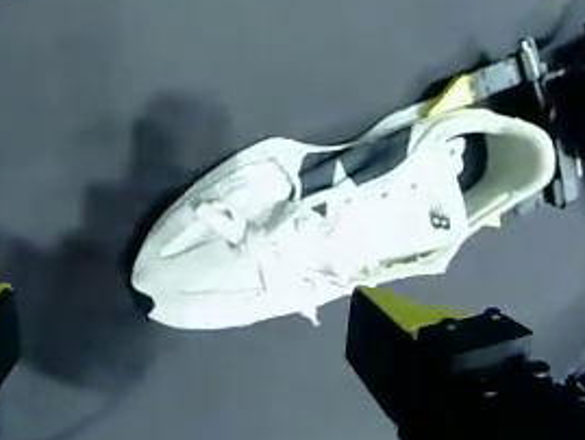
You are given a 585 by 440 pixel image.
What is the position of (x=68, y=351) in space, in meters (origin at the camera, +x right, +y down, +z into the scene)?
(-0.171, 0.112, 0.327)

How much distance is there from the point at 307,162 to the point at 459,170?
0.389 feet

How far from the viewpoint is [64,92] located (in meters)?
0.280

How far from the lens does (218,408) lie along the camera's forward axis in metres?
0.375

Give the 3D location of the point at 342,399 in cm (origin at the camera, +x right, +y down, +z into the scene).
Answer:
(5.2, 16.8, 40.8)

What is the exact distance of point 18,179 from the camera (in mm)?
285

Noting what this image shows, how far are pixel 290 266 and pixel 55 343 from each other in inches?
7.92

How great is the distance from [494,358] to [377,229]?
0.198m

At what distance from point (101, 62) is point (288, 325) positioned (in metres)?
0.248

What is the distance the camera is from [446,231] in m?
0.267

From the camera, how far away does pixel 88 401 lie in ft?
1.123

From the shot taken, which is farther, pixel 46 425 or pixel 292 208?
pixel 46 425

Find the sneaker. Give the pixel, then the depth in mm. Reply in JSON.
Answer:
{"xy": [340, 221], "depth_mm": 271}

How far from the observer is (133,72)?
0.952 feet

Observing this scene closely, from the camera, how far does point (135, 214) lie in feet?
1.032

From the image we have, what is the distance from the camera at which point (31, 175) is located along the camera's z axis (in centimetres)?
28.7

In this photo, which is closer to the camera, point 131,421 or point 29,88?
point 29,88
